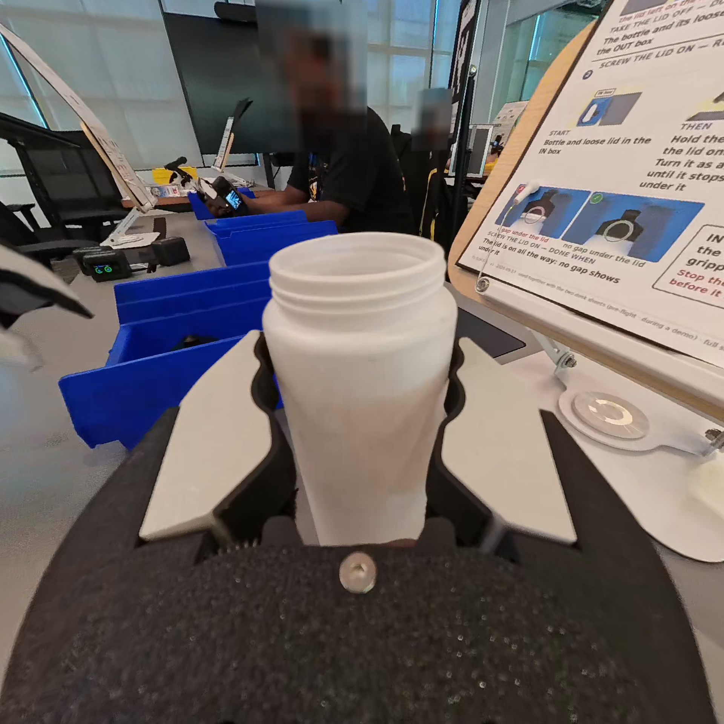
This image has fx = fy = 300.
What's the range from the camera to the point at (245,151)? 3.15 metres
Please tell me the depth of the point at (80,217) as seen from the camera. 1.19 metres
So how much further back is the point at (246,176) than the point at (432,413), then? 4.35 metres
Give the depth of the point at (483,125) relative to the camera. 2.04 metres
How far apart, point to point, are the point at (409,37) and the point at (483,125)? 3.83 metres
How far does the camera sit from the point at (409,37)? 4.35 metres
